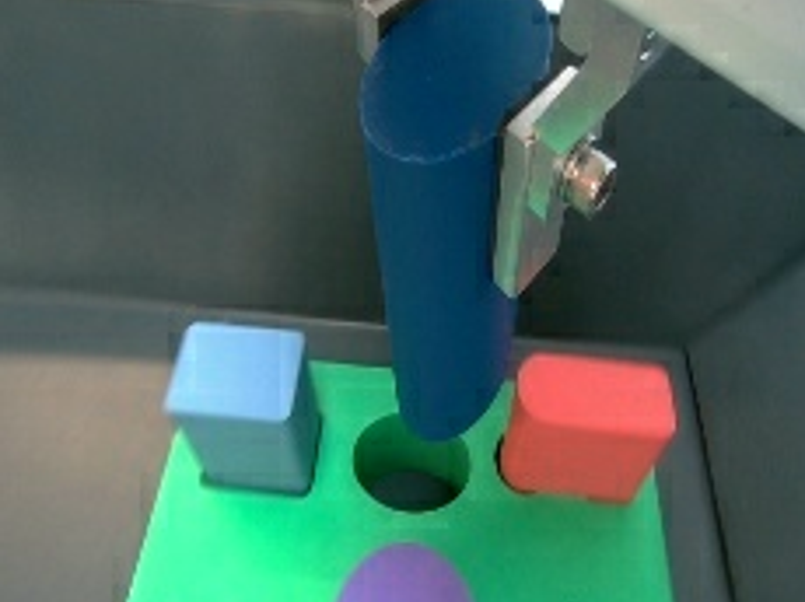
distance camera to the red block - 22 cm.
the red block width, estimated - 6 cm.
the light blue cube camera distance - 21 cm.
